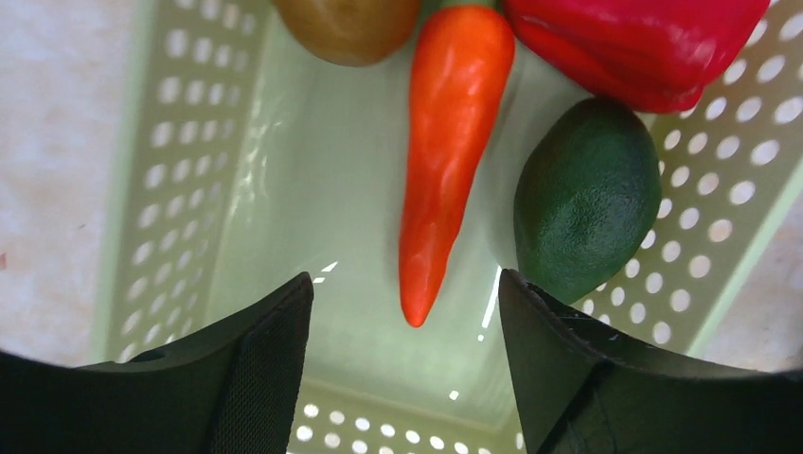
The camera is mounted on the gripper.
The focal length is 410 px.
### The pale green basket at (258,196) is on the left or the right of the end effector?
Left.

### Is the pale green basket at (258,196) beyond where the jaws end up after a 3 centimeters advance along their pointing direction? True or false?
True.

